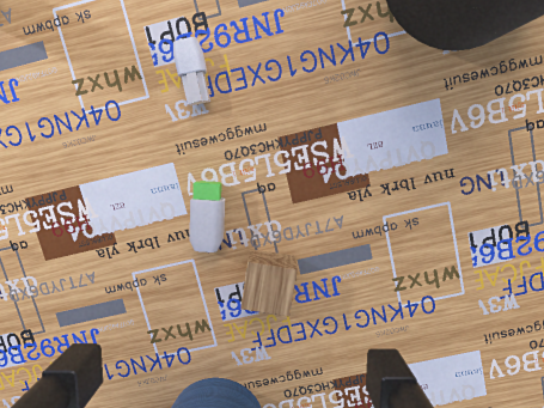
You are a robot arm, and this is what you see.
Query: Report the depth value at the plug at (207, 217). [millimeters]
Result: 202
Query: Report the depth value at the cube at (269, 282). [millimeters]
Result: 198
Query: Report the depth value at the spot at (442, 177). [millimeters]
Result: 216
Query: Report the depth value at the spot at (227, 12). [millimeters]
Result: 204
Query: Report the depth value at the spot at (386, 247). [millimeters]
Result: 222
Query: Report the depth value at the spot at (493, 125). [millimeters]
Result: 212
